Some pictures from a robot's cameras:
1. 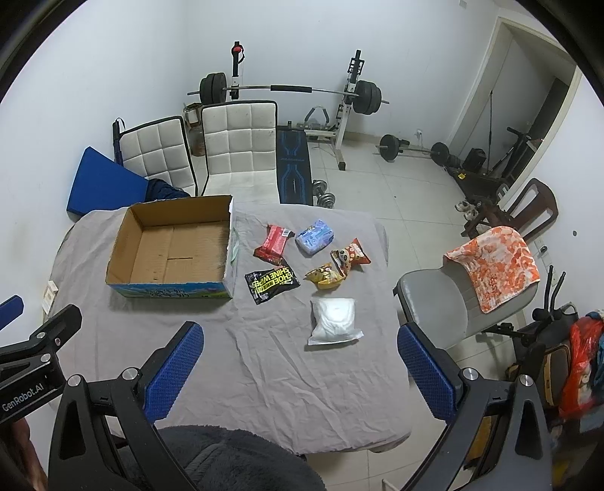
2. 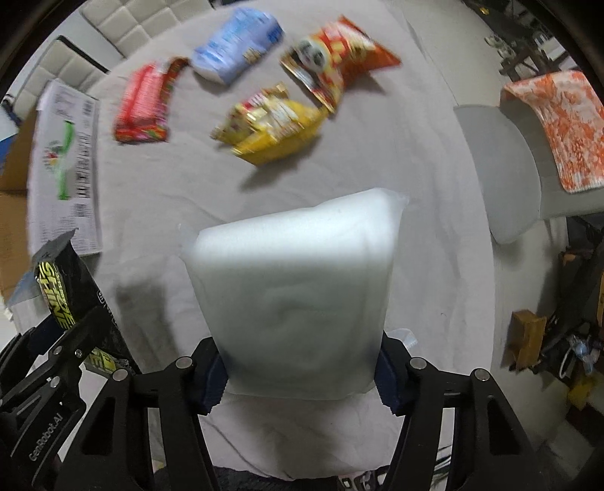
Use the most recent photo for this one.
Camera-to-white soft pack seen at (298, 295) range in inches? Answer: approx. 3.0 inches
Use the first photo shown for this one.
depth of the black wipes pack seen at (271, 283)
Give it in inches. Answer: approx. 22.4 inches
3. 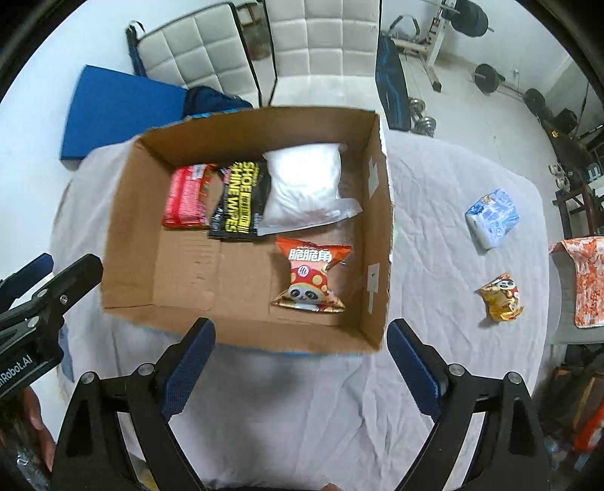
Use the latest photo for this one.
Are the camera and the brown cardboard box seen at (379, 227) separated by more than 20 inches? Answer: no
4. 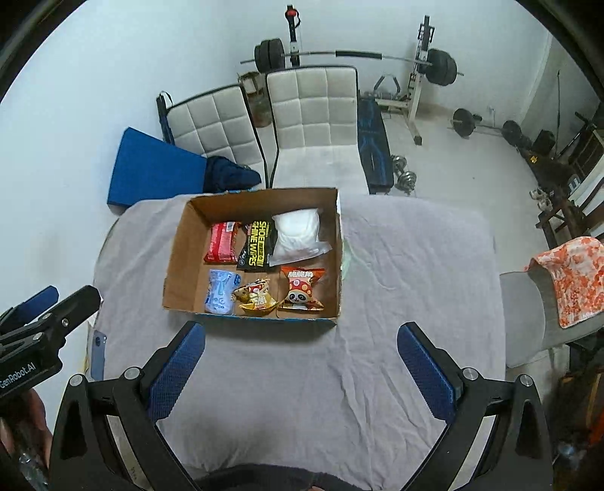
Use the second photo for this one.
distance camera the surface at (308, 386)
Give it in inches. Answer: approx. 3.6 inches
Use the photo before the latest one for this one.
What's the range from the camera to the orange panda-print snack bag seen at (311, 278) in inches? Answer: approx. 9.3 inches
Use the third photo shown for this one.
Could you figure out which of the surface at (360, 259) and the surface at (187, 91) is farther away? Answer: the surface at (187, 91)
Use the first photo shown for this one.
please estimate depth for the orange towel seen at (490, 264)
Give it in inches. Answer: approx. 30.0 inches
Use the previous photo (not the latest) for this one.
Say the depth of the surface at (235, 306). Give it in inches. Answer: approx. 11.6 inches
